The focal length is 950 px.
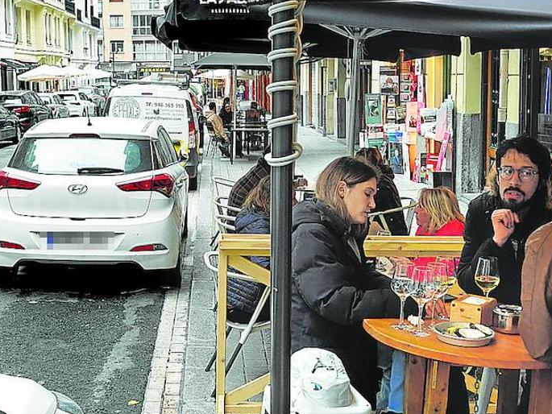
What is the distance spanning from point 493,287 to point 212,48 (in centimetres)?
378

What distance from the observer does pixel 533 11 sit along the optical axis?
5.67m

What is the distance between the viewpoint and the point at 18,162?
31.1ft

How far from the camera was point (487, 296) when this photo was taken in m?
4.35

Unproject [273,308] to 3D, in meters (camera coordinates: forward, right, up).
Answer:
(3.04, -0.01, -0.33)

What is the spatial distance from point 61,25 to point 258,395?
7301 cm

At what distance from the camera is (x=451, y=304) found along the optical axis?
4.29 meters

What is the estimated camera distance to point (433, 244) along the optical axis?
5.77m

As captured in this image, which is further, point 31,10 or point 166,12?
point 31,10

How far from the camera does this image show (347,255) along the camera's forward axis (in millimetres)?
4587

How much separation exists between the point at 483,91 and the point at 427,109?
2357mm

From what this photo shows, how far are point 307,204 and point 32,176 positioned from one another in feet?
17.4

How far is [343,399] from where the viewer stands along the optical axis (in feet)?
12.0

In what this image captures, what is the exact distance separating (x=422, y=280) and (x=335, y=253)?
597mm

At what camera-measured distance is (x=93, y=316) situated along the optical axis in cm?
882

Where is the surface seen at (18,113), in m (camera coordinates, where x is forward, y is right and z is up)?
(34.12, -8.97, 3.27)

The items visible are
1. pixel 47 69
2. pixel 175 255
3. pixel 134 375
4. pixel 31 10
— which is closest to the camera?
pixel 134 375

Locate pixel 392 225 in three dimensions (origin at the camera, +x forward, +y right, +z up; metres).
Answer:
(7.72, 0.95, -0.15)

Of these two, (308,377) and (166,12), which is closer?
(308,377)

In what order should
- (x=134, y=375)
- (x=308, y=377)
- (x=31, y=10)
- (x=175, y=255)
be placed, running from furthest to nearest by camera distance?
1. (x=31, y=10)
2. (x=175, y=255)
3. (x=134, y=375)
4. (x=308, y=377)

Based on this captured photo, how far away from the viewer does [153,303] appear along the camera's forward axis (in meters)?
9.35

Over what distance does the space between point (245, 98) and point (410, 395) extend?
164 ft

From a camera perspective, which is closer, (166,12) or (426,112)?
(166,12)
